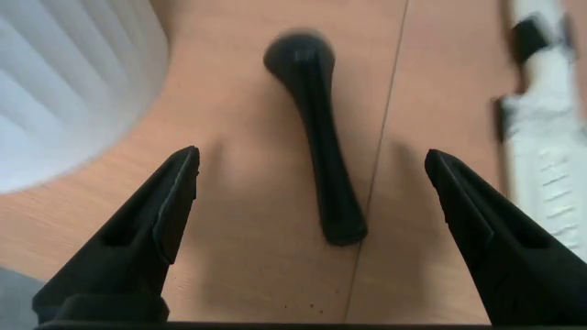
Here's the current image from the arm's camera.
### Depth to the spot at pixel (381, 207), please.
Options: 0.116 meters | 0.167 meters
0.167 meters

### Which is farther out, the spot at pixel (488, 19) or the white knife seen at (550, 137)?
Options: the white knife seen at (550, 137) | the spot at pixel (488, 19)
the spot at pixel (488, 19)

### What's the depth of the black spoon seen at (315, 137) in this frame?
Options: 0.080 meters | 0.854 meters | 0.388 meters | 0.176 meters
0.176 meters

